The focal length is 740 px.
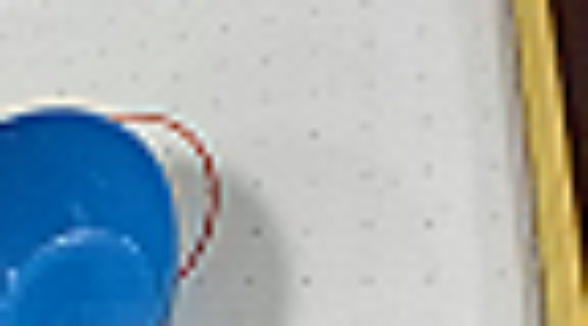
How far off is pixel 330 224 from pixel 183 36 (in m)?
0.145

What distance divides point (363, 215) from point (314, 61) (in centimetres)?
8.8

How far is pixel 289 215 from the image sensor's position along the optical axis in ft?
1.105

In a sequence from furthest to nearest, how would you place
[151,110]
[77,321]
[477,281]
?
[151,110] → [77,321] → [477,281]

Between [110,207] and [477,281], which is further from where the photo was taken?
[110,207]

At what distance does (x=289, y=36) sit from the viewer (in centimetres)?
38.5

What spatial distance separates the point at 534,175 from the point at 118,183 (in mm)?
176

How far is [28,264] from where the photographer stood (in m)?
0.362

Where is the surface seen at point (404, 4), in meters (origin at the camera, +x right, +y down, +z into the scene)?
(0.050, -0.075, 0.375)

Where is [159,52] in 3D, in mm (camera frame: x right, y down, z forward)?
(-75, -61, 407)

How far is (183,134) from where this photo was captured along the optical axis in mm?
374

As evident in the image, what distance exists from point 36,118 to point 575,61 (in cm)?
104.2

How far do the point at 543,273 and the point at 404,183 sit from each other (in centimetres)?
6.8

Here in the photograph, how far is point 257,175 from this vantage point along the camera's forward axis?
35.1 centimetres

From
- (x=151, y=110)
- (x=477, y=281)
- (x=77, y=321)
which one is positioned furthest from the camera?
(x=151, y=110)

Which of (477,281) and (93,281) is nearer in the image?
(477,281)

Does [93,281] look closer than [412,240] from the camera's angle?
No

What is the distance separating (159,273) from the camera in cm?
33.0

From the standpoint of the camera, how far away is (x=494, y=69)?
0.346m

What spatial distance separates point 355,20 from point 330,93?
0.137ft

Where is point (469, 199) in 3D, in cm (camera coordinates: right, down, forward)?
(7.0, 1.6, 31.9)

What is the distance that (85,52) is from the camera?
1.394 feet

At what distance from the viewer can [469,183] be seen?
12.72 inches
